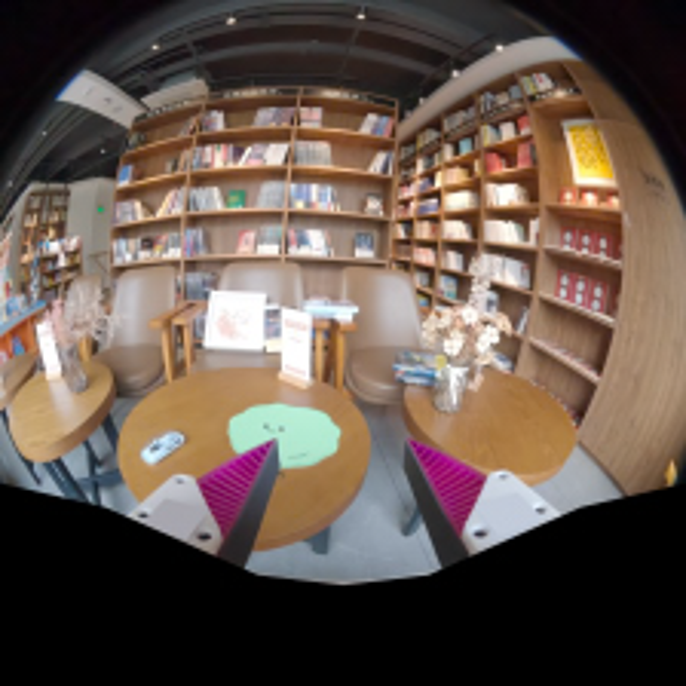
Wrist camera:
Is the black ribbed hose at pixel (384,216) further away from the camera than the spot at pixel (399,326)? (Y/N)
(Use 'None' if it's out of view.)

None

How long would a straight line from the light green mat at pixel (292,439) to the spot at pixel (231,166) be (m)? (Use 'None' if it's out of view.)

Roughly 2.13 meters

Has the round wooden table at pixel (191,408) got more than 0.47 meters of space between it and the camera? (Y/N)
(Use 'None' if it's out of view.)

Y

